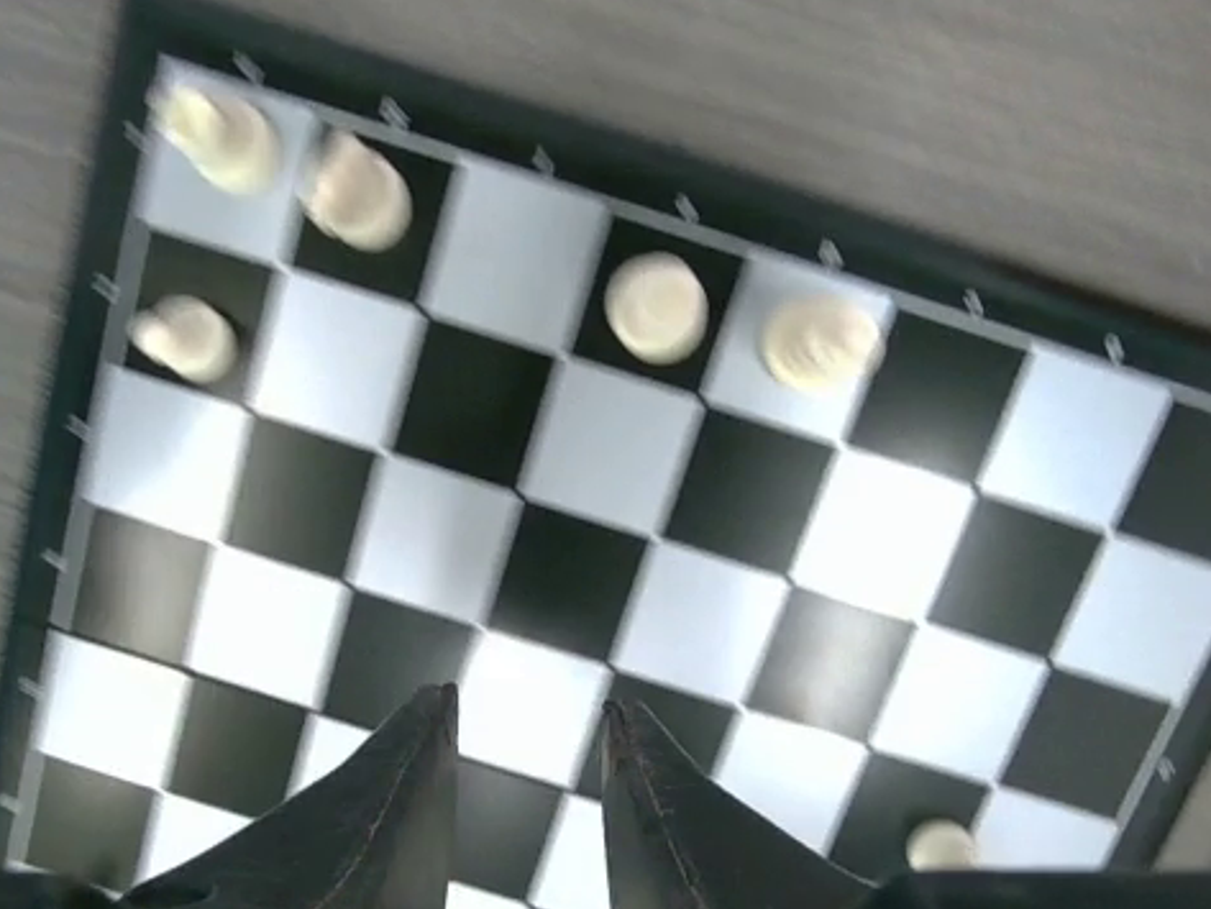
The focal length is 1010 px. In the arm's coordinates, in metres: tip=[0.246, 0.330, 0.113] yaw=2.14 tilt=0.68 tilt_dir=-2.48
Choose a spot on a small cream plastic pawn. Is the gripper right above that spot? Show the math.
Small cream plastic pawn: at (354, 198)
Going straight down, the gripper lands at: (558, 609)
Gap right in the picture: about -0.040 m
Gap up in the picture: about 0.085 m
Picture right, in the arm's axes = (cos(yaw), sin(yaw)) = (cos(2.14), sin(2.14)) = (-0.539, 0.842)
Picture up, in the arm's axes = (-sin(yaw), cos(yaw)) = (-0.842, -0.539)
Move = gap right * picture right + gap up * picture up = -0.040 * (-0.539, 0.842) + 0.085 * (-0.842, -0.539) = (-0.050, -0.079) m
Goal = tip + move = (0.246, 0.330) + (-0.050, -0.079) = (0.196, 0.251) m
Length of the move = sqrt((-0.050)^2 + (-0.079)^2) = 0.093 m
Lined up (within 0.02 m)? 0.093 >= 0.02, so no
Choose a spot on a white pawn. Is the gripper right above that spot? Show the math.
White pawn: at (185, 334)
Going straight down, the gripper lands at: (558, 609)
Gap right in the picture: about -0.078 m
Gap up in the picture: about 0.060 m
Picture right, in the arm's axes = (cos(yaw), sin(yaw)) = (cos(2.14), sin(2.14)) = (-0.539, 0.842)
Picture up, in the arm's axes = (-sin(yaw), cos(yaw)) = (-0.842, -0.539)
Move = gap right * picture right + gap up * picture up = -0.078 * (-0.539, 0.842) + 0.060 * (-0.842, -0.539) = (-0.008, -0.098) m
Goal = tip + move = (0.246, 0.330) + (-0.008, -0.098) = (0.238, 0.232) m
Length of the move = sqrt((-0.008)^2 + (-0.098)^2) = 0.098 m
Lined up (within 0.02 m)? 0.098 >= 0.02, so no
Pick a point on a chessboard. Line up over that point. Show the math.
Chessboard: at (464, 385)
Going straight down, the gripper lands at: (558, 609)
Gap right in the picture: about -0.022 m
Gap up in the picture: about 0.050 m
Picture right, in the arm's axes = (cos(yaw), sin(yaw)) = (cos(2.14), sin(2.14)) = (-0.539, 0.842)
Picture up, in the arm's axes = (-sin(yaw), cos(yaw)) = (-0.842, -0.539)
Move = gap right * picture right + gap up * picture up = -0.022 * (-0.539, 0.842) + 0.050 * (-0.842, -0.539) = (-0.030, -0.045) m
Goal = tip + move = (0.246, 0.330) + (-0.030, -0.045) = (0.216, 0.285) m
Length of the move = sqrt((-0.030)^2 + (-0.045)^2) = 0.054 m
Already lined up (within 0.02 m)? 0.054 >= 0.02, so no
